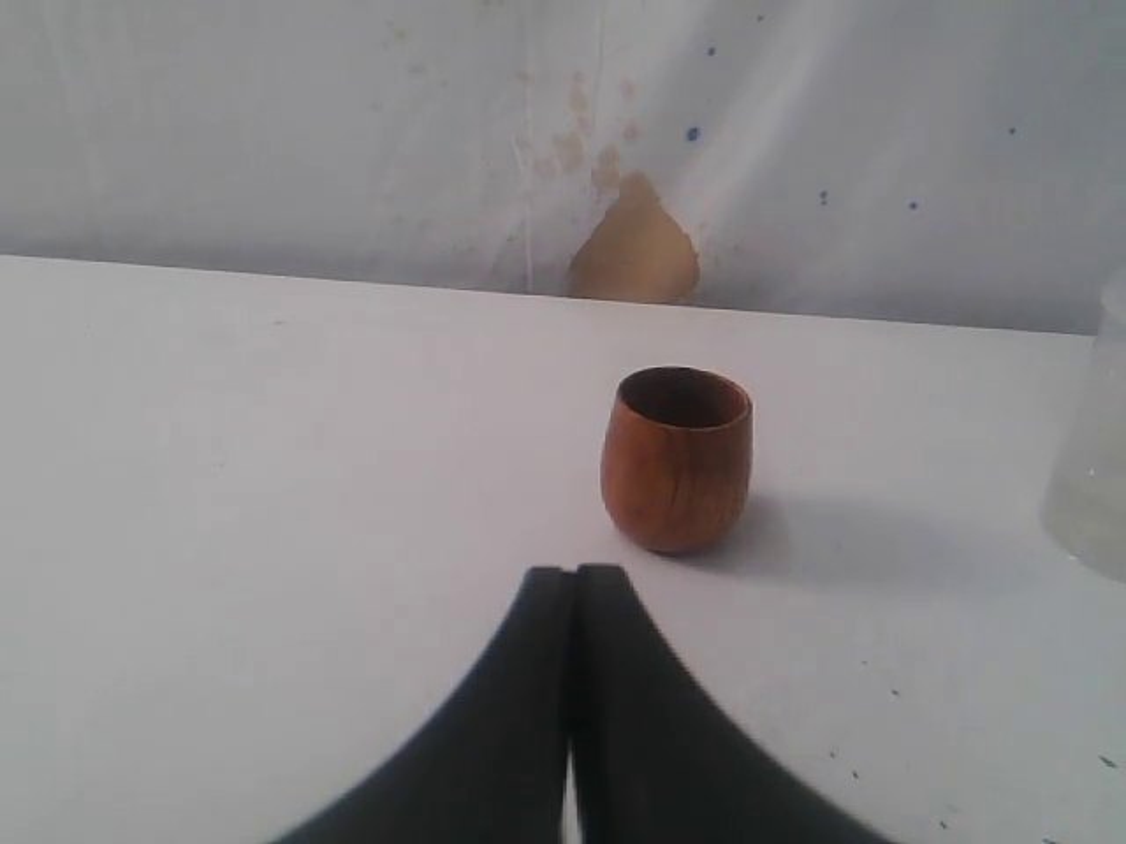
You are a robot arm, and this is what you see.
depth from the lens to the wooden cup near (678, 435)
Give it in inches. Approximately 15.5in
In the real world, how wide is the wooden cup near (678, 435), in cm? Approximately 7.1cm
